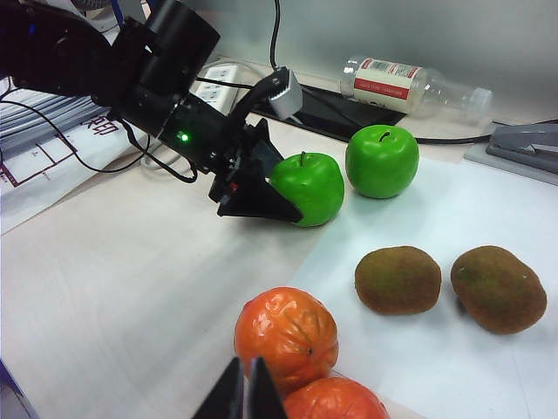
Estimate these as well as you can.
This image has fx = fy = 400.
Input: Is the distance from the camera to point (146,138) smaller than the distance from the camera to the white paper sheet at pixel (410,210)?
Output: no
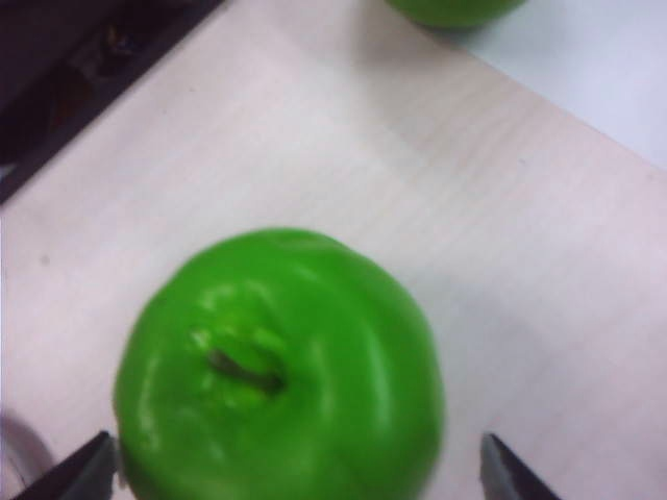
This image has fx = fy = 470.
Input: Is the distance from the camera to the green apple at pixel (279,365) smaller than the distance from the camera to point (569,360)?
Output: yes
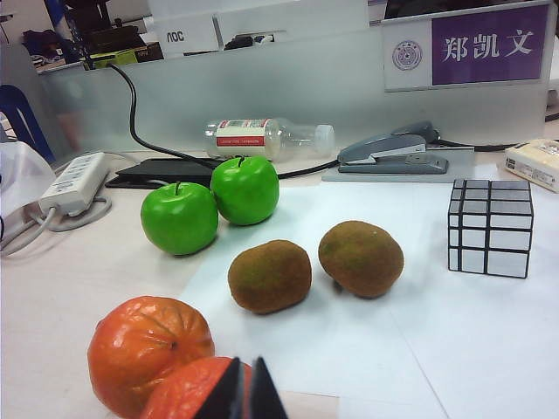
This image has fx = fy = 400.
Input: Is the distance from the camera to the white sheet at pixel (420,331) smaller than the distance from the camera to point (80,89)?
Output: yes
